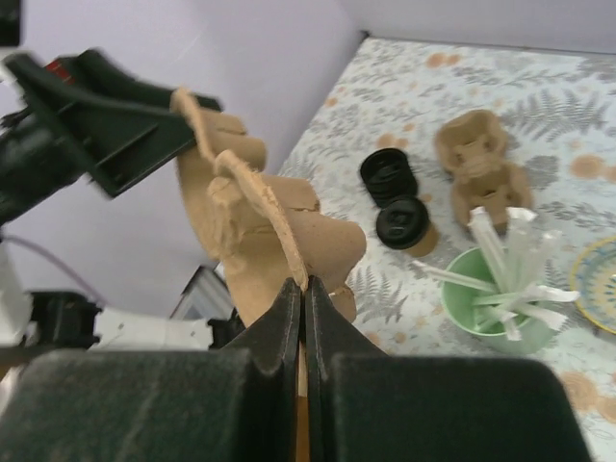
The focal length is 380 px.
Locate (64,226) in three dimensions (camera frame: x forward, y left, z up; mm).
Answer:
(744, 486, 17)

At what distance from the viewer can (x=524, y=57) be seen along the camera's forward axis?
0.67 m

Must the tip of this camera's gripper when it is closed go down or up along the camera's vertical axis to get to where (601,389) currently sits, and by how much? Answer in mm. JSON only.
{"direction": "down", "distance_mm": 166}

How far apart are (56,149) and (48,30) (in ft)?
1.60

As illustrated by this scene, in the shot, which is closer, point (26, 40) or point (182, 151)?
point (182, 151)

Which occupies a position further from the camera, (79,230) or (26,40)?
(79,230)

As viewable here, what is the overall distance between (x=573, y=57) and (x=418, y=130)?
27.1cm

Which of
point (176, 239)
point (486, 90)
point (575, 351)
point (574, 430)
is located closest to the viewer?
point (574, 430)

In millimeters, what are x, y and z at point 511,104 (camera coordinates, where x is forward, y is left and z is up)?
(652, -354, 228)

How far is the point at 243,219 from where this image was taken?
201mm

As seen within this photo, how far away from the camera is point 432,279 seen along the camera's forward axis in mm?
623

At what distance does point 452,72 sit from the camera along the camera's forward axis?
0.75 metres

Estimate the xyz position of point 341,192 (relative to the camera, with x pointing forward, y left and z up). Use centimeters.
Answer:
(81.0, -7.0, 9.0)

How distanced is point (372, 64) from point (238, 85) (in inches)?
12.79

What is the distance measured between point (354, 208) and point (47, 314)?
1.794 feet

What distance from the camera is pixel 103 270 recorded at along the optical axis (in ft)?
2.73

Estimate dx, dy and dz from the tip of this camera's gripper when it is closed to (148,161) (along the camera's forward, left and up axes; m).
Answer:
(0.121, 0.113, 0.072)

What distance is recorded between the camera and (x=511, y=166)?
0.55m

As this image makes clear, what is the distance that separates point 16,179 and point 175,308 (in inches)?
30.12

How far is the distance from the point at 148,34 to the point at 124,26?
0.137 ft

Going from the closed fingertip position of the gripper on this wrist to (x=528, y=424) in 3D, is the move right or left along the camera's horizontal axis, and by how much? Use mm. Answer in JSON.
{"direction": "right", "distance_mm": 19}

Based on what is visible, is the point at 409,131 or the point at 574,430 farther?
the point at 409,131

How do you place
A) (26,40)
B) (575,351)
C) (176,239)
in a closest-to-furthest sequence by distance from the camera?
(575,351)
(26,40)
(176,239)

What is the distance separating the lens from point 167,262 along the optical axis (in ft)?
3.04

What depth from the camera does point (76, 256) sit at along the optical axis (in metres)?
0.78

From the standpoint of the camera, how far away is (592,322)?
17.33 inches

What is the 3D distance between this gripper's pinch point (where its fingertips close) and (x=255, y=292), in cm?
6.9
